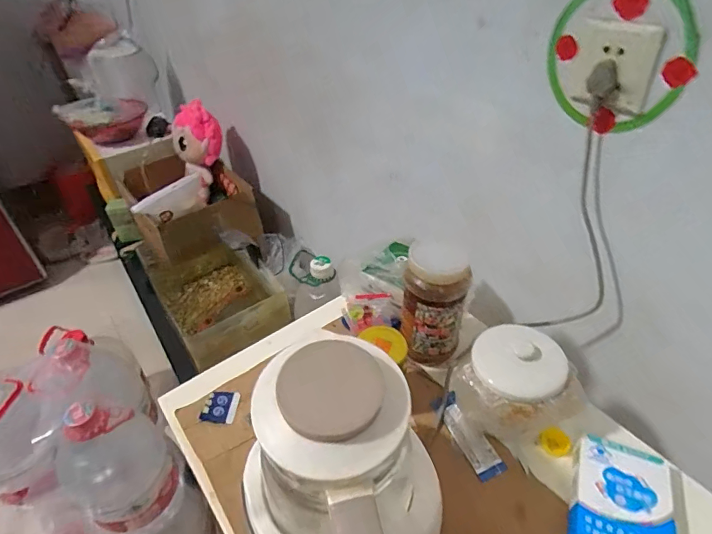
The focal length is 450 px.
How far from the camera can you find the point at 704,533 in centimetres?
43.8

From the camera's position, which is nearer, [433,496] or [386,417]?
[386,417]

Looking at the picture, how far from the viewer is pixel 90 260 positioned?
80.74 inches

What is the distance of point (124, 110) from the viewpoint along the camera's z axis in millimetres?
1521

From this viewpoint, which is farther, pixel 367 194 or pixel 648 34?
pixel 367 194

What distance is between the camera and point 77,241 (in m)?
2.153

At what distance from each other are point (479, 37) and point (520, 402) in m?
0.739

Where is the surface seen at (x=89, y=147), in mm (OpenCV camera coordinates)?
(-906, -405, 1516)

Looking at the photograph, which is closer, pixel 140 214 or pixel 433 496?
pixel 433 496

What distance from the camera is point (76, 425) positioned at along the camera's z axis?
0.710m

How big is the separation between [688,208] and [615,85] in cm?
19.0

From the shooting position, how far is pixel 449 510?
47.1 centimetres

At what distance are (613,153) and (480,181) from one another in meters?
0.598

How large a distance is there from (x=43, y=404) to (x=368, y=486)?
78.8 centimetres

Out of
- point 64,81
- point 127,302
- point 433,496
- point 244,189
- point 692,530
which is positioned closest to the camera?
point 433,496

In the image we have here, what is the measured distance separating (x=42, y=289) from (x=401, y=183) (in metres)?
1.836

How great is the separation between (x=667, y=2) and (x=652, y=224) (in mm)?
263

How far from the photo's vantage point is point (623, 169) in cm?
54.2

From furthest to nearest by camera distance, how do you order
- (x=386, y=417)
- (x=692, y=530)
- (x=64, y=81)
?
(x=64, y=81) → (x=692, y=530) → (x=386, y=417)

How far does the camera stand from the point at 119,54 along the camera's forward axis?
152.1cm

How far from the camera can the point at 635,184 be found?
1.808ft

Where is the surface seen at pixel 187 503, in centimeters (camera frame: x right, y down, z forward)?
(-41.7, 58.3, 110.1)

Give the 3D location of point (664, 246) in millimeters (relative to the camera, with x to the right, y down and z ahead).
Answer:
(408, -27, 590)
